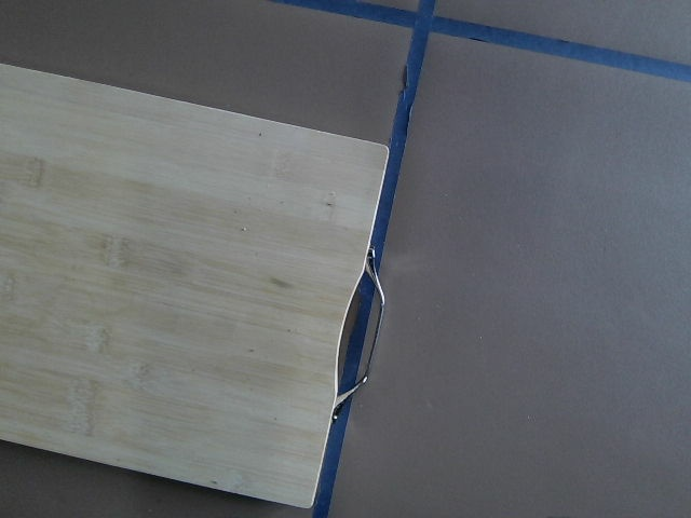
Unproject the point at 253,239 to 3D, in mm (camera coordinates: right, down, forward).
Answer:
(-60, -12, 322)

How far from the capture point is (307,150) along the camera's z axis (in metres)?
0.319

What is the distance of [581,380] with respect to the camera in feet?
1.092

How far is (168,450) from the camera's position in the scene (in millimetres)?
330

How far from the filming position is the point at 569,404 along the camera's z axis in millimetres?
334

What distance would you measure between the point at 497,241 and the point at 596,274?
0.227 ft

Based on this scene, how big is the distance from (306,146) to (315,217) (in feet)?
0.151

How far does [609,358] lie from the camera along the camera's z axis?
0.332 metres

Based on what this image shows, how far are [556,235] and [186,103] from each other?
0.841ft

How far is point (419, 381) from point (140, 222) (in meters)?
0.211

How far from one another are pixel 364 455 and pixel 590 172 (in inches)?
9.48

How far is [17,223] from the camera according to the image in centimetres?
32.5

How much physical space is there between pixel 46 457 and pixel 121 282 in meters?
0.135

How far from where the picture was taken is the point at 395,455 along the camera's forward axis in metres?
0.337

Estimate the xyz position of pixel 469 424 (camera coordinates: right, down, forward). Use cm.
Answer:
(8.2, 11.2, 33.5)

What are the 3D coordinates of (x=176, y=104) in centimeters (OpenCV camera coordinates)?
(-11.0, -9.9, 32.1)

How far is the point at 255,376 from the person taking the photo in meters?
0.326

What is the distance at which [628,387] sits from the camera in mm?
332
